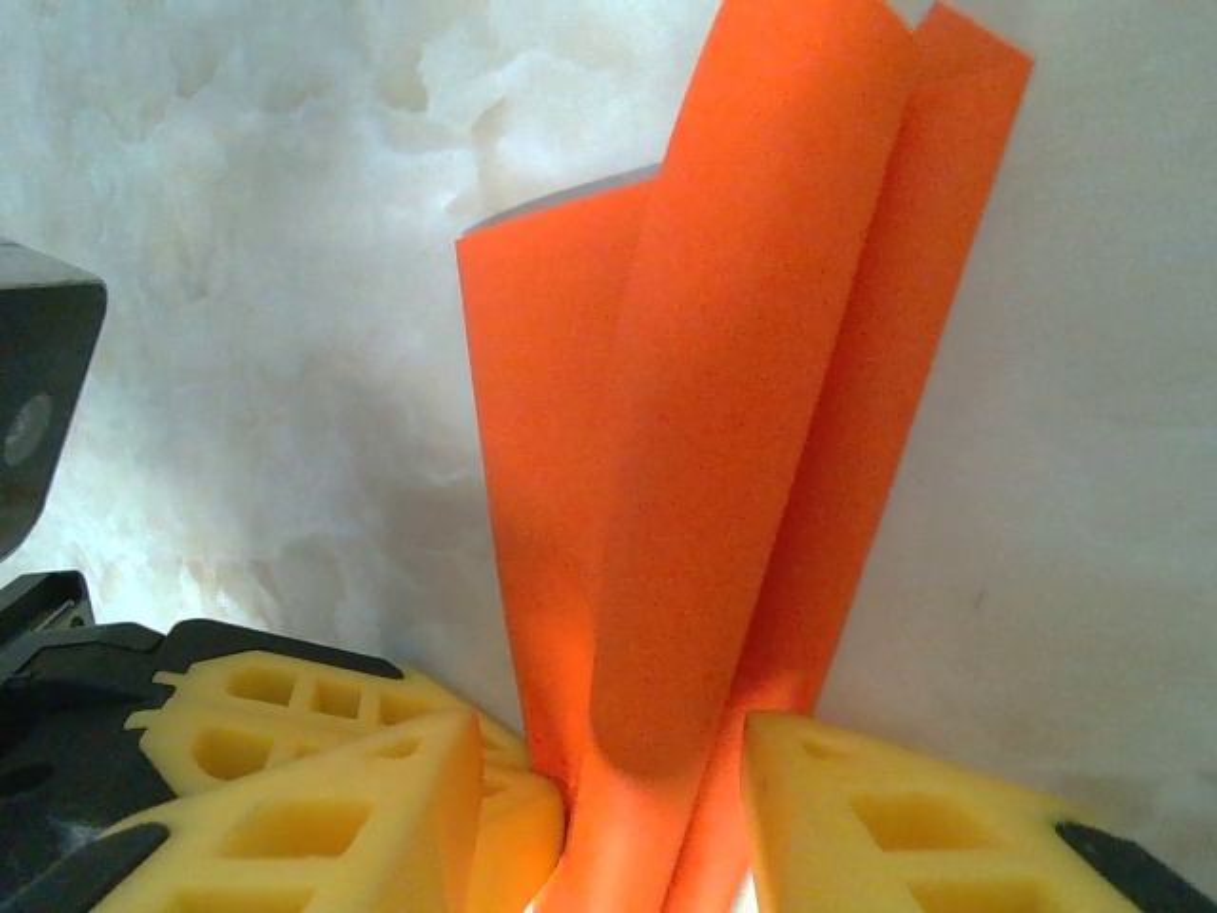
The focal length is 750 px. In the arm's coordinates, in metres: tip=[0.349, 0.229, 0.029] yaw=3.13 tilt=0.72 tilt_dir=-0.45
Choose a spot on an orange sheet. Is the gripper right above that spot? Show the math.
Orange sheet: pixel (974, 77)
Spot straight below the gripper: (628, 737)
Error right in the picture ≈ 0.033 m
Error up in the picture ≈ 0.075 m
Picture right, in the arm's axes = (cos(yaw), sin(yaw)) = (cos(3.13), sin(3.13)) = (-1.000, 0.012)
Picture up, in the arm's axes = (-sin(yaw), cos(yaw)) = (-0.012, -1.000)
Move = error right · picture right + error up · picture up = 0.033 · (-1.000, 0.012) + 0.075 · (-0.012, -1.000) = (-0.034, -0.075) m
New position = tip + move = (0.349, 0.229) + (-0.034, -0.075) = (0.315, 0.154) m
Length of the move = √((-0.034)² + (-0.075)²) = 0.082 m
Lined up (within 0.02 m)? 0.082 ≥ 0.02, so no
